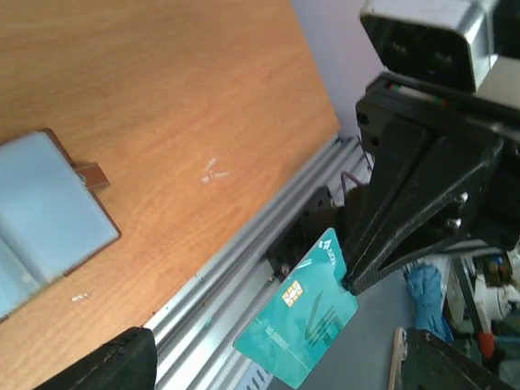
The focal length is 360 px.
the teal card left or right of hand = Right.
